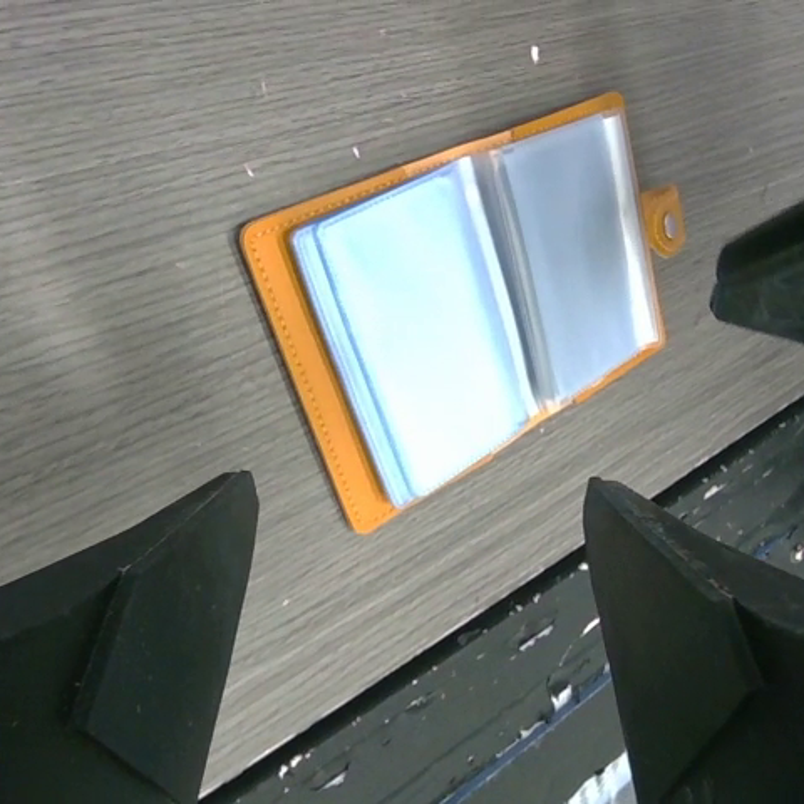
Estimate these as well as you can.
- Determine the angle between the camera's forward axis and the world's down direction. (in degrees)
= 34
